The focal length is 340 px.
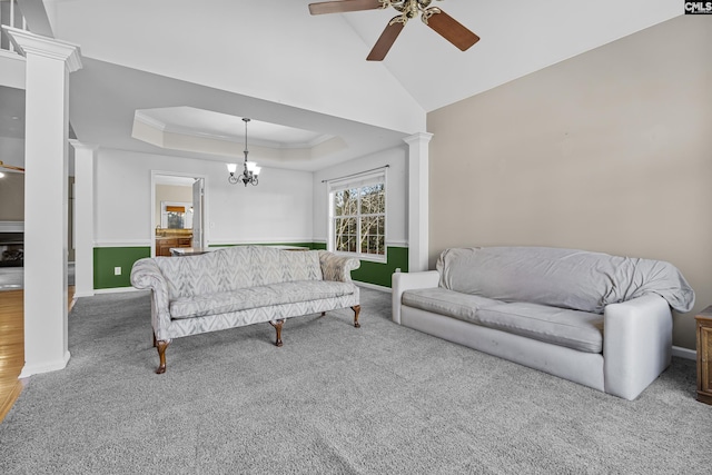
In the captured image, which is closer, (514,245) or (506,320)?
(506,320)

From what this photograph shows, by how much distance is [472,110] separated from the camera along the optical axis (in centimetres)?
411

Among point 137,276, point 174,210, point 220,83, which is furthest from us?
point 174,210

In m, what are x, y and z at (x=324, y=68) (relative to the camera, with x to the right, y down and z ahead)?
(-0.36, -1.92, 3.84)

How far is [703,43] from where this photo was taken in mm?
2527

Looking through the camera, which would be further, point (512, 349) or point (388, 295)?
point (388, 295)

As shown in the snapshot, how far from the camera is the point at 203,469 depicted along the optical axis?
141cm

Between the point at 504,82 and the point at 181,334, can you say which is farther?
the point at 504,82

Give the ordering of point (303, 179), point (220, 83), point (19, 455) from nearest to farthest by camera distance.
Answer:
point (19, 455)
point (220, 83)
point (303, 179)

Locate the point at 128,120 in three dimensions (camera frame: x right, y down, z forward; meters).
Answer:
(-2.78, -1.43, 4.14)

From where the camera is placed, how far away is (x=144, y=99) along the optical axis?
138 inches

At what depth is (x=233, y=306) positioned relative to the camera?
9.38 ft

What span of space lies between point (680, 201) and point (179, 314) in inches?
156

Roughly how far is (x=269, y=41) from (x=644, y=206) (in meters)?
3.77

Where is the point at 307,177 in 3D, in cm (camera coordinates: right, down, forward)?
(-109, -135, 759)

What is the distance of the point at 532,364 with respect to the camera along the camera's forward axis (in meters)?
2.47

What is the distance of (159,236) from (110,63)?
6.92 metres

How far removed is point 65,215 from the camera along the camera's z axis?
2566 millimetres

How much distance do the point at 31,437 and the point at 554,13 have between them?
4.63 metres

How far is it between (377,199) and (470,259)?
256 centimetres

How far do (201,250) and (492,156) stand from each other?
13.0 feet

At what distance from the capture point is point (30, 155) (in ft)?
7.85

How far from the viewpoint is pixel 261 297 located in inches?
119
